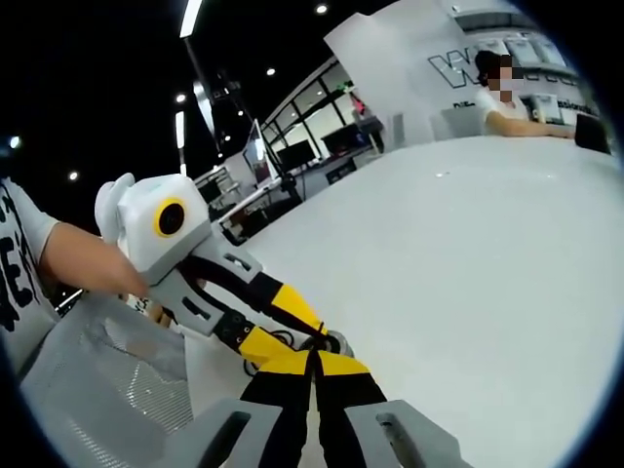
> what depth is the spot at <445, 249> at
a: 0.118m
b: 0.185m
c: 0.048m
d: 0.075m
b: 0.185m
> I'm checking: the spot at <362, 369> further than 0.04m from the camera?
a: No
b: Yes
b: Yes
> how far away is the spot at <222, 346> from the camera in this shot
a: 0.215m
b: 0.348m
a: 0.215m
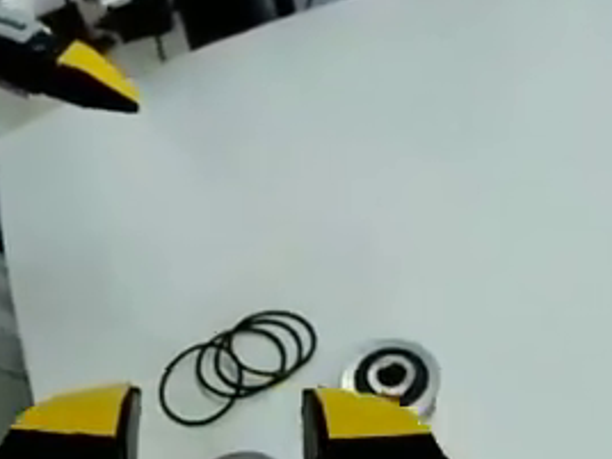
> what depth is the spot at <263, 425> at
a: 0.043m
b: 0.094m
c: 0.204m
c: 0.204m
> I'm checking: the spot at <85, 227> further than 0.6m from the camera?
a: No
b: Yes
a: No
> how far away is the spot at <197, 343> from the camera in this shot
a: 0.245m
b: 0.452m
a: 0.245m
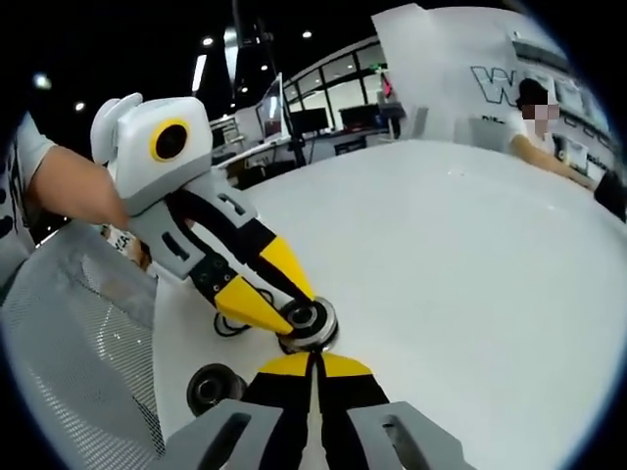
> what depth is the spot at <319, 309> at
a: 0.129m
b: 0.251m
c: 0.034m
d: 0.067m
a: 0.129m
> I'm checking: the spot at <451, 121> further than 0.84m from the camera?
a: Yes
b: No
a: Yes
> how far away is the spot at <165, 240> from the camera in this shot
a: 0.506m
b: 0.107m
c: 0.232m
b: 0.107m
